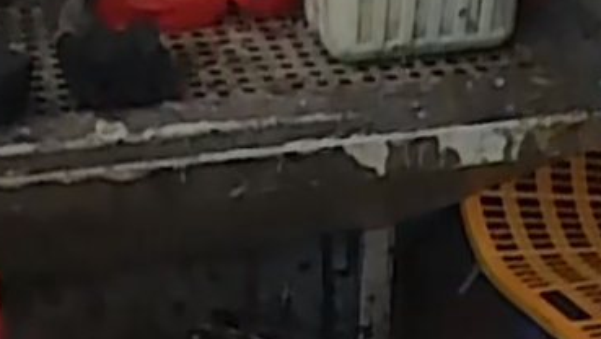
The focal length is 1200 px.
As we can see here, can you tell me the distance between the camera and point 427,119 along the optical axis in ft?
3.536

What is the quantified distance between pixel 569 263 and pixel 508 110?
586 millimetres

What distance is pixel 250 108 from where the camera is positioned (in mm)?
1078

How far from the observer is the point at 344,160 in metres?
1.008

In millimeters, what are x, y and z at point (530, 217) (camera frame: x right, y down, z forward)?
(293, 62, 1512)

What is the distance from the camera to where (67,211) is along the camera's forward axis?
3.382 ft

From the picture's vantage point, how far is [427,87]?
3.647 feet

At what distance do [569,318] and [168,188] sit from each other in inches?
24.73

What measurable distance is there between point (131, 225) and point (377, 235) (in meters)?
0.447

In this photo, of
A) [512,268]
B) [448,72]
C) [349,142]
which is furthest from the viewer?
[512,268]

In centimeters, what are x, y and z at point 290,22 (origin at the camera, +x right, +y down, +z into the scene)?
(-1.0, -15.7, 127.6)

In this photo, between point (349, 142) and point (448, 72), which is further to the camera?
point (448, 72)

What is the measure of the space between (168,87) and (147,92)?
0.024 metres

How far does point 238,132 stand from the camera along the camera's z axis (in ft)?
3.409

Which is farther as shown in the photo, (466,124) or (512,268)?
(512,268)

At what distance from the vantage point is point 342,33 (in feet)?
3.601

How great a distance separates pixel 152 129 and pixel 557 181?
0.676 m

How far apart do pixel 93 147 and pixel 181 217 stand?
0.324 ft

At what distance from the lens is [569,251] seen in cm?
159.2

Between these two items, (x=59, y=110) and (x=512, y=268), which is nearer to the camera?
(x=59, y=110)

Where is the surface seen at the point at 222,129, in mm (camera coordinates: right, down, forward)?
(-67, -34, 1040)

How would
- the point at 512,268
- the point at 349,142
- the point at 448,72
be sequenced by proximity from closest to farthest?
the point at 349,142 → the point at 448,72 → the point at 512,268

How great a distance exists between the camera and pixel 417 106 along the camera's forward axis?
42.83 inches
